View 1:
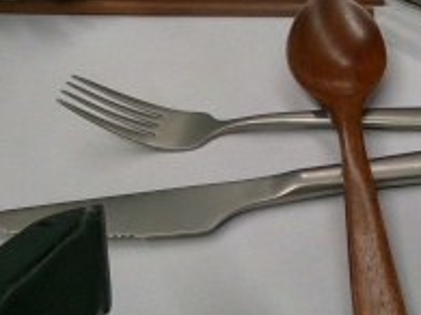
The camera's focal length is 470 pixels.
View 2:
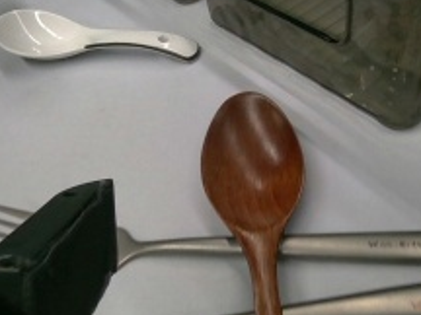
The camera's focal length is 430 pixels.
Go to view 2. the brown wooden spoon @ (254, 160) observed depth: 0.164 meters
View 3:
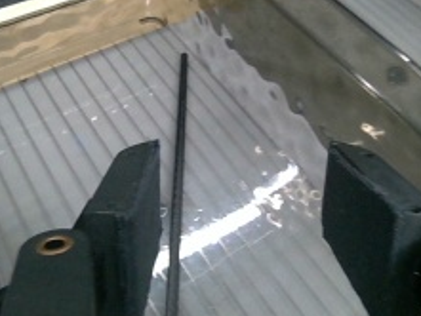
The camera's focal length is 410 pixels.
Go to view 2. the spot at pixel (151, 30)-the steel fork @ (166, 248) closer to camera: the steel fork @ (166, 248)
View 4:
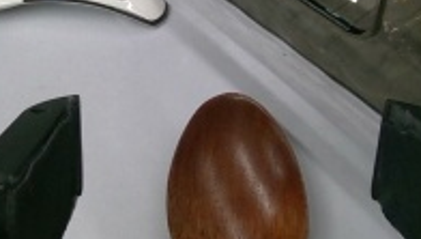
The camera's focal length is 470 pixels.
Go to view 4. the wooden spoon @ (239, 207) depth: 0.135 meters
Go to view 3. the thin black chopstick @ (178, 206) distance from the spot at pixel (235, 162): 0.040 meters
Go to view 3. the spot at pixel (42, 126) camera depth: 0.222 meters
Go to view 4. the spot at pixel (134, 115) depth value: 0.183 meters
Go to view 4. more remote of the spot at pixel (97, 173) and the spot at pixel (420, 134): the spot at pixel (97, 173)
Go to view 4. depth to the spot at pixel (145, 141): 0.175 meters
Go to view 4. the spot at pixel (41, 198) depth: 0.073 meters
